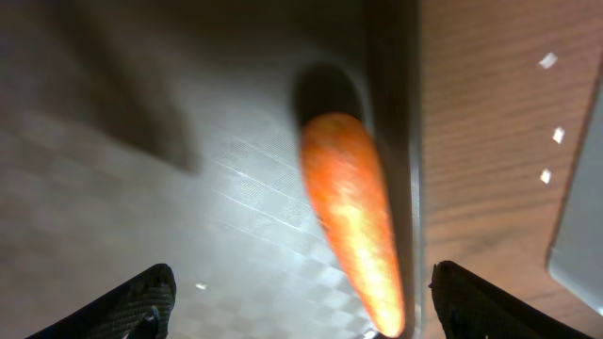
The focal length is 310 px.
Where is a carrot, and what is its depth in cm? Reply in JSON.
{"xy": [340, 159], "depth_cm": 10.0}
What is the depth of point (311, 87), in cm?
11.5
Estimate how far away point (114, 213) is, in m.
0.127
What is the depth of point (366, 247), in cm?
11.9
